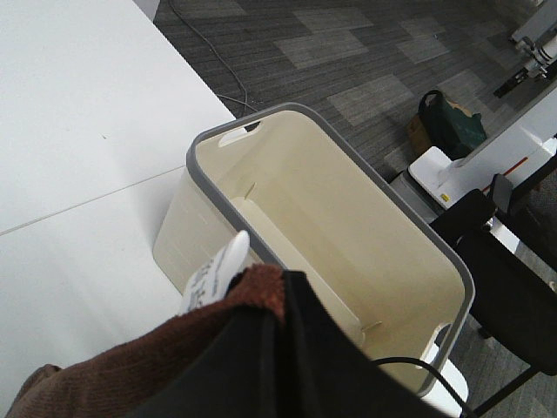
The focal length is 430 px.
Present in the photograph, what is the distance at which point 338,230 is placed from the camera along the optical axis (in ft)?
2.192

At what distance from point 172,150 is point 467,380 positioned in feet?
5.705

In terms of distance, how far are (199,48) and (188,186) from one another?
1.998 metres

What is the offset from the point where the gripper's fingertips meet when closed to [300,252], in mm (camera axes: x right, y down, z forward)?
(40, 75, 607)

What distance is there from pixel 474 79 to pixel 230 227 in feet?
14.121

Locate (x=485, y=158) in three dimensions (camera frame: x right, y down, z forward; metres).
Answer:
(1.032, -0.154, 2.144)

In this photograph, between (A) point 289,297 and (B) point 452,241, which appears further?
(B) point 452,241

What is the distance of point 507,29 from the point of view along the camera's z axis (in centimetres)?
565.7

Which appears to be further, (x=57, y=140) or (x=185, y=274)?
(x=57, y=140)

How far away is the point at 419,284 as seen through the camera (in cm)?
61.6

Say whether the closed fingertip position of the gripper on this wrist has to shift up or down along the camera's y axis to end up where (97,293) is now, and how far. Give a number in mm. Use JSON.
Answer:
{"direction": "down", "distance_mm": 97}

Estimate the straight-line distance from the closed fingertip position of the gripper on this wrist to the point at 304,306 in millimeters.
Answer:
27

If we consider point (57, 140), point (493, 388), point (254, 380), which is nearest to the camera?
point (254, 380)

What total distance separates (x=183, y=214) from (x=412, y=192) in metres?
1.975

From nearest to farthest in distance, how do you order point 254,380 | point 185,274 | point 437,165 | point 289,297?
point 254,380, point 289,297, point 185,274, point 437,165

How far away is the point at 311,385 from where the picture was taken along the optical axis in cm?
6.7

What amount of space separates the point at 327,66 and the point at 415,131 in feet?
2.376

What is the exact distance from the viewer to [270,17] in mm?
2905

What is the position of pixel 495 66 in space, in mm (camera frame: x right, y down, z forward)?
(2378, -1341, 4716)

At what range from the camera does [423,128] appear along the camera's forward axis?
281.7 centimetres

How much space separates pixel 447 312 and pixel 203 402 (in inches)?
22.54

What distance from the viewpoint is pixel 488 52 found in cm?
491.7

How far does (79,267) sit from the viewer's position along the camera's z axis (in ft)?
1.782

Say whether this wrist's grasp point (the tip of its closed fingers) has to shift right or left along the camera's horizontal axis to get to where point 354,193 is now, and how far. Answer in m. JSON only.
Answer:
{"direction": "right", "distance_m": 0.114}

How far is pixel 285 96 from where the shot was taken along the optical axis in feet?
7.910

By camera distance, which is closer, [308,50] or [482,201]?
[482,201]

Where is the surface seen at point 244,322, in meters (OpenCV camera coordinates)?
(-0.007, 0.027, 0.089)
